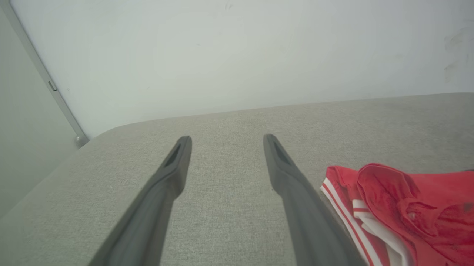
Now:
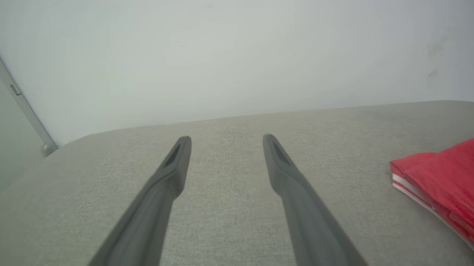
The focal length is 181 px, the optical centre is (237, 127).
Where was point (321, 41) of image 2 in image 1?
[336, 36]
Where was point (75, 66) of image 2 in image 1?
[105, 64]
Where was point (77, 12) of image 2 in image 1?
[108, 13]
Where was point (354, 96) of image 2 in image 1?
[368, 89]
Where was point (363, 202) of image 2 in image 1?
hidden
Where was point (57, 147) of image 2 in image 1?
[87, 139]
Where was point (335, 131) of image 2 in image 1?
[349, 120]
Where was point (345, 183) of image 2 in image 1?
[357, 162]
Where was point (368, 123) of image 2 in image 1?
[381, 113]
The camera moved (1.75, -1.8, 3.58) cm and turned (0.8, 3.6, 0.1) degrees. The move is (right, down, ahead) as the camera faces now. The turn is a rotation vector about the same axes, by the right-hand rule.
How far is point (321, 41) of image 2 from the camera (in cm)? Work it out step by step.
Match in image 1: (336, 36)
Lens distortion: small
Corrected for the turn = (336, 36) rotated by (-0.8, -3.6, -0.1) degrees = (321, 42)
Parallax in y = 42 − 41 = 1 px, too small to triangulate
Estimated depth ≈ 53.4 cm
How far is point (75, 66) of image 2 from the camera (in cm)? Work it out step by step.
Match in image 1: (105, 64)
Lens distortion: too large to triangulate
Estimated depth ≈ 54.0 cm
